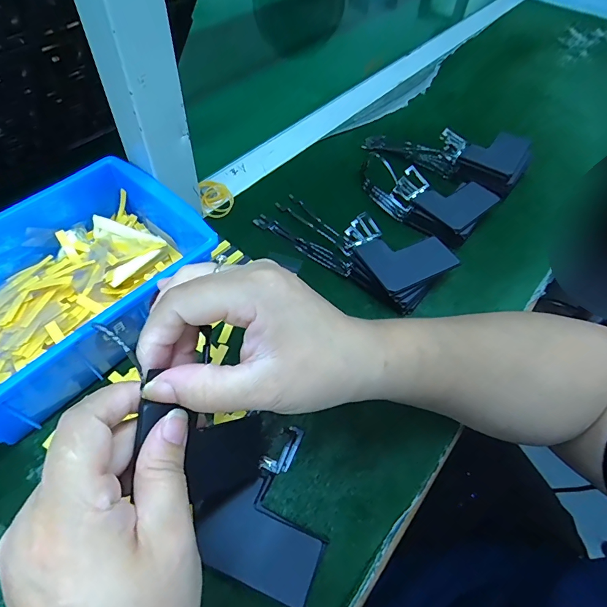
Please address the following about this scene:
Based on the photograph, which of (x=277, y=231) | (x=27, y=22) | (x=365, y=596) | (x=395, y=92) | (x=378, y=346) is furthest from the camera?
(x=395, y=92)

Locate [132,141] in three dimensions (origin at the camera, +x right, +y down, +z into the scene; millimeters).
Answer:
(-136, -128, 308)

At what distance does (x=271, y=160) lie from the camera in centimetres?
44.4

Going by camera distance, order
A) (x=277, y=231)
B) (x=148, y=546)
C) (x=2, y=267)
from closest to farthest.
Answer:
(x=148, y=546) → (x=2, y=267) → (x=277, y=231)

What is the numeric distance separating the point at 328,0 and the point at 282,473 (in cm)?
172.8

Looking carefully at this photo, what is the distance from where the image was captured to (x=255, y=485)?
245 mm

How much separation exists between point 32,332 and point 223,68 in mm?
1926

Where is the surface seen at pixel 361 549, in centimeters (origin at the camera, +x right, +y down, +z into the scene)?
(3.6, 15.1, 23.9)

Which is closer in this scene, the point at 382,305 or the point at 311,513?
the point at 311,513

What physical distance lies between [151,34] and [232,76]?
6.077 ft

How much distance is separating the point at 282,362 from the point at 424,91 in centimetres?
53.2

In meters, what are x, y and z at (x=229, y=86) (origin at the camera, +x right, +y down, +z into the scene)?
(-0.359, -1.053, 1.891)

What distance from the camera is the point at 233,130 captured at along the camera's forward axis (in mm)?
2105

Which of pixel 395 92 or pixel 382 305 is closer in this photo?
pixel 382 305

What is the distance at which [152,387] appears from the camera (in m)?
0.169

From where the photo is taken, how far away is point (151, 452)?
163mm

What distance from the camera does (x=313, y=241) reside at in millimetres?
365

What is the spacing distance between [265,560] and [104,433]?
134 mm

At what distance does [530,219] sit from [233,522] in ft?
1.384

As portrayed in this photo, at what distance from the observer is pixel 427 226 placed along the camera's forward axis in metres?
0.388

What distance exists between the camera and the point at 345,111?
514 mm

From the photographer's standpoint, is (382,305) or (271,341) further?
(382,305)

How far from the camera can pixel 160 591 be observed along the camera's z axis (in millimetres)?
132
